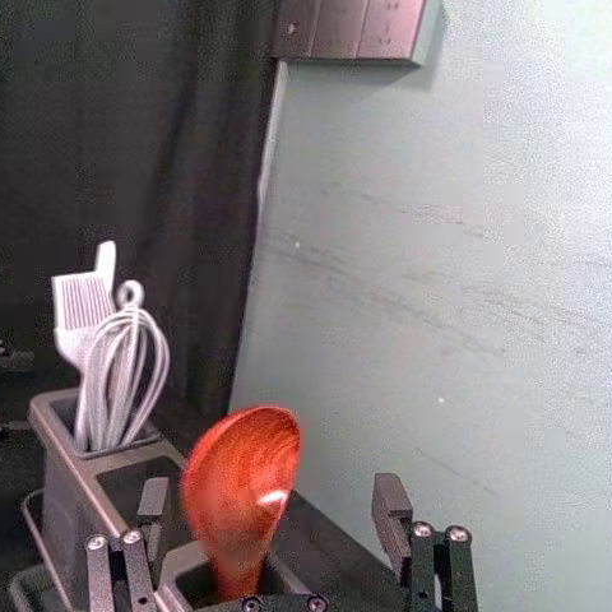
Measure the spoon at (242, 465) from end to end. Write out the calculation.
True size ≈ 6.7 cm
Edge pixels: (210, 559), (264, 405)
Size in pixels = √((264 - 210)² + (559 - 405)²) = 163 px
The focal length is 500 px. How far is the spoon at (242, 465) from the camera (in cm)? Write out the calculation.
Distance from the camera = focal length · true size / size in pixels = 500 · 6.7 / 163 = 20.6 cm
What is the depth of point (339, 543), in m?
0.468
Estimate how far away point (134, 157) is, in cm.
82.6
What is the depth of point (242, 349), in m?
1.003
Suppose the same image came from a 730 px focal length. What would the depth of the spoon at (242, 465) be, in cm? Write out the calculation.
Distance from the camera = focal length · true size / size in pixels = 730 · 6.7 / 163 = 30.0 cm
